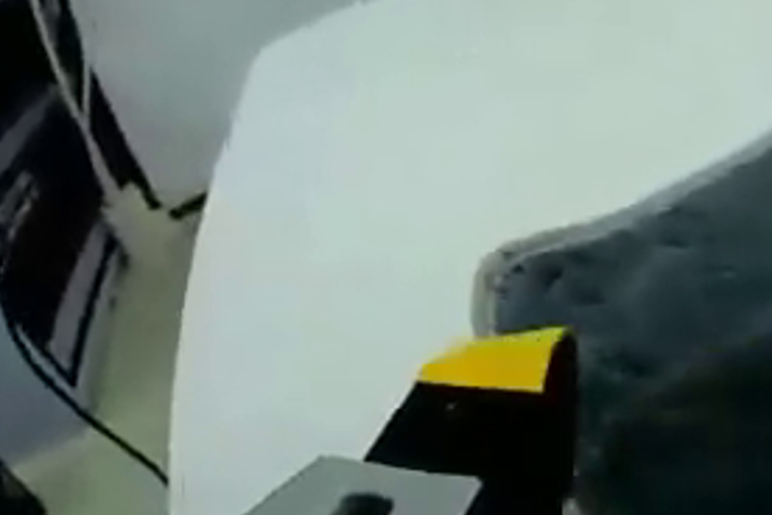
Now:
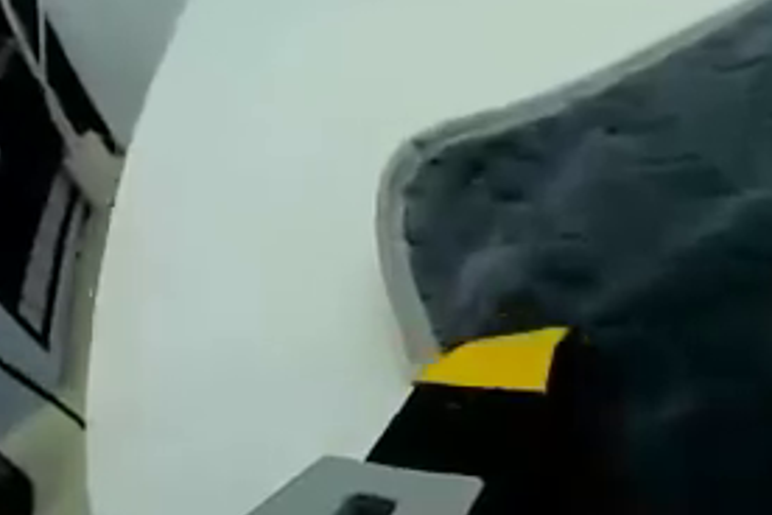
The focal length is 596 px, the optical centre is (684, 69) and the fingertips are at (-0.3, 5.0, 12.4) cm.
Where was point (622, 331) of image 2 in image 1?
[681, 413]
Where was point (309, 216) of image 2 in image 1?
[392, 311]
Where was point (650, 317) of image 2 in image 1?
[703, 399]
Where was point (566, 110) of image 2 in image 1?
[635, 225]
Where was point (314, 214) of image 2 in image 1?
[397, 309]
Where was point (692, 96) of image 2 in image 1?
[746, 211]
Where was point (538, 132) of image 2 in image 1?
[610, 245]
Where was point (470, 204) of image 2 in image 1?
[551, 305]
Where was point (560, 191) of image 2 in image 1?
[630, 295]
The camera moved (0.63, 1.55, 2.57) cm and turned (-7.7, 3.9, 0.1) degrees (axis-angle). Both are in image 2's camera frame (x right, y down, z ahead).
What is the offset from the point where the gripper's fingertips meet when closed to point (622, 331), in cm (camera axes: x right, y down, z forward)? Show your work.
Same point in image 1: (681, 413)
Lens distortion: too large to triangulate
Estimated depth ≈ 13.3 cm
Right of the camera ≈ -1.5 cm
Down from the camera ≈ 6.3 cm
Offset = (right, down, depth) − fingertips = (-1.5, 6.3, 13.3) − (-0.3, 5.0, 12.4) = (-1.2, 1.3, 0.9) cm
Between the fingers? maybe
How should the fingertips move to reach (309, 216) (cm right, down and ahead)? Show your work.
Same point in image 1: (392, 311)
Lens distortion: too large to triangulate
Estimated depth ≈ 19.5 cm
Right of the camera ≈ -14.7 cm
Down from the camera ≈ 5.8 cm
Offset = (right, down, depth) − fingertips = (-14.7, 5.8, 19.5) − (-0.3, 5.0, 12.4) = (-14.4, 0.8, 7.1) cm
Between the fingers? no
